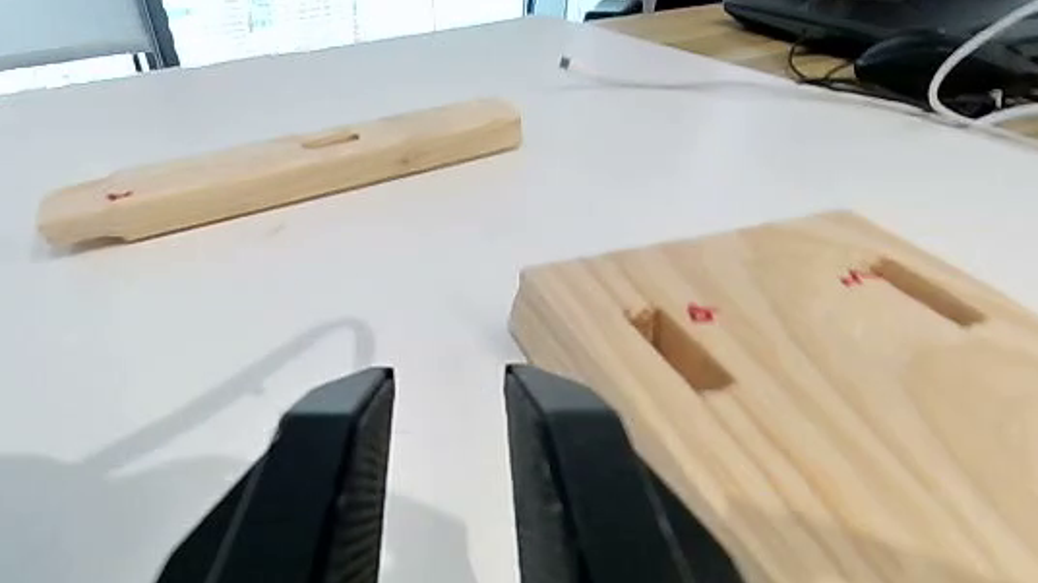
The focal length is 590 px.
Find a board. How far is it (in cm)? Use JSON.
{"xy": [163, 198], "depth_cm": 26.3}
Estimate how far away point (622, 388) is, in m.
0.15
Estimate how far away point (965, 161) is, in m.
0.33
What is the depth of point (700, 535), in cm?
6.4
